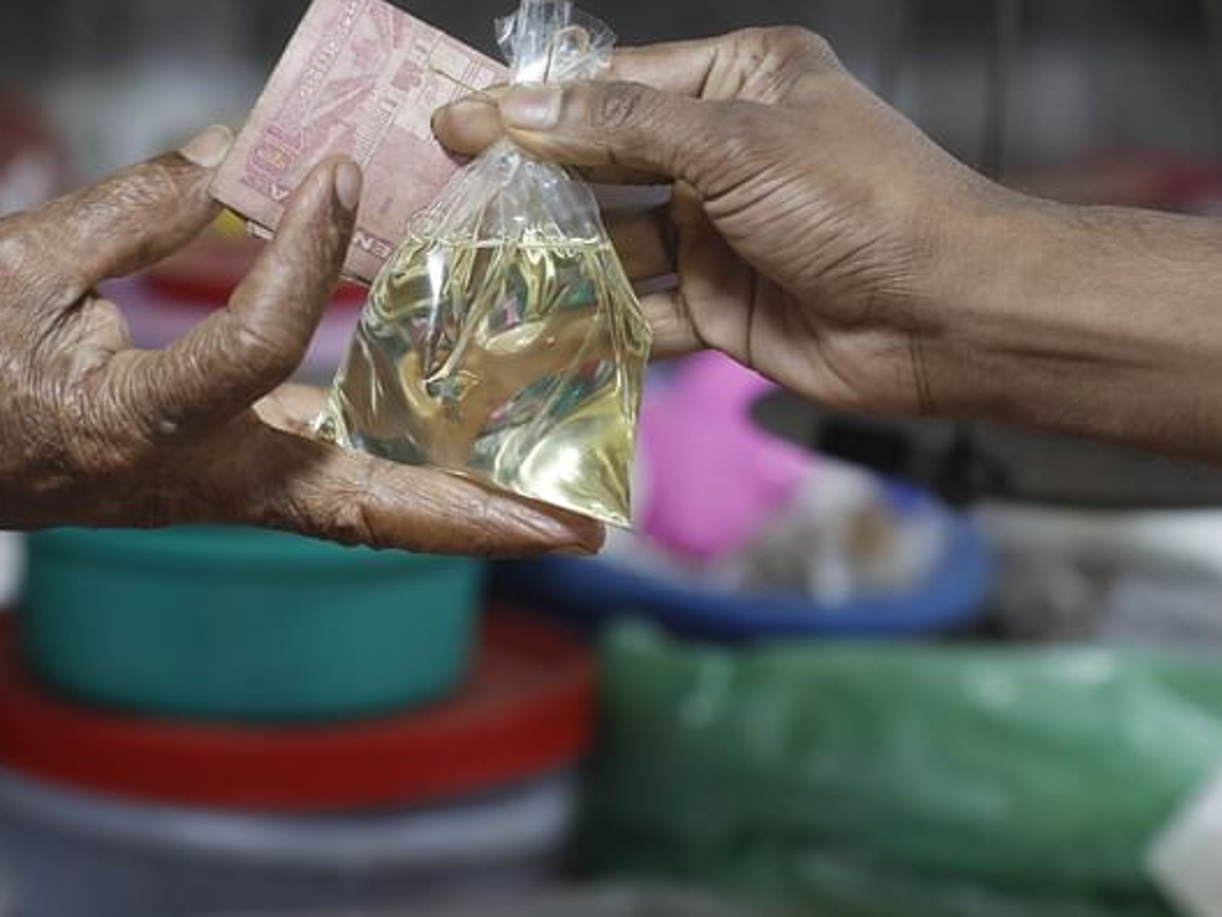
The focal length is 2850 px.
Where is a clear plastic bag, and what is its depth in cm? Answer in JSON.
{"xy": [505, 316], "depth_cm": 66.7}
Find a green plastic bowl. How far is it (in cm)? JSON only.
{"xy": [241, 621], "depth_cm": 103.3}
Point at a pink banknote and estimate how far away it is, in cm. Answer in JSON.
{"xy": [355, 116], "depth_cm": 67.3}
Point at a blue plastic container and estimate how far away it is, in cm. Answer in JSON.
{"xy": [764, 614], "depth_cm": 121.3}
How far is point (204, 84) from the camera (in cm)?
149.9
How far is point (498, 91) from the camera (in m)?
0.68
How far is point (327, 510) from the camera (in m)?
0.66
